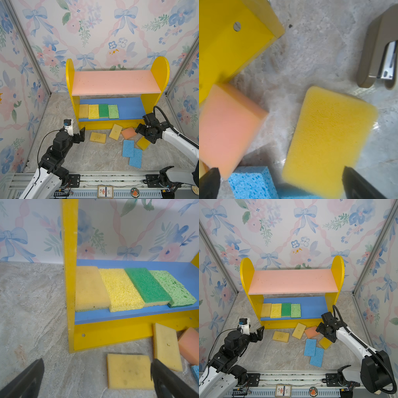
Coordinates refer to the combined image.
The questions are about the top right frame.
1. Should the hand be moved left or right to match up with the beige stapler @ (387,44)? Return JSON.
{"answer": "right"}
2. How big a vertical shift, in the gripper's frame, aims the gripper at the beige stapler @ (387,44), in inches? Return JSON. Count down as positive.
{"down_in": -3.1}
3. How much farther forward along the gripper's pointing direction is the beige stapler @ (387,44) than the fingertips, in inches? Return JSON.
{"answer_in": 2.3}
